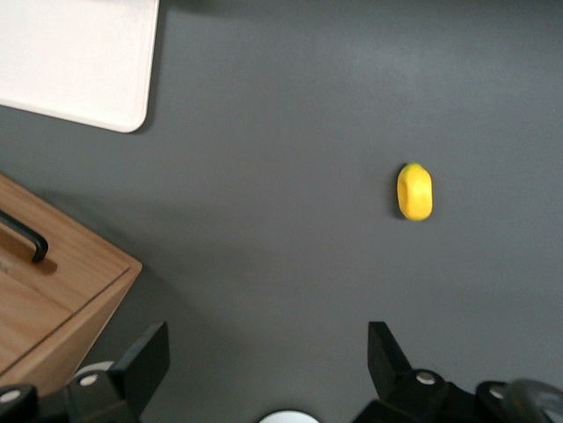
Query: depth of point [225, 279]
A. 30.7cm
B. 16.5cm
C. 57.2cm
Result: C. 57.2cm
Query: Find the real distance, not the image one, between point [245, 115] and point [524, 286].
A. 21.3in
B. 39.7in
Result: A. 21.3in
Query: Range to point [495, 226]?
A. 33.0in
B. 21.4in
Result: B. 21.4in
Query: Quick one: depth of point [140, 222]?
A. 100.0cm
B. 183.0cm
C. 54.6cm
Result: C. 54.6cm
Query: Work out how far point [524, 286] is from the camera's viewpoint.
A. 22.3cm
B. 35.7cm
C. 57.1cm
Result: C. 57.1cm
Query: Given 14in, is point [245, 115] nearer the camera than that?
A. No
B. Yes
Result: A. No
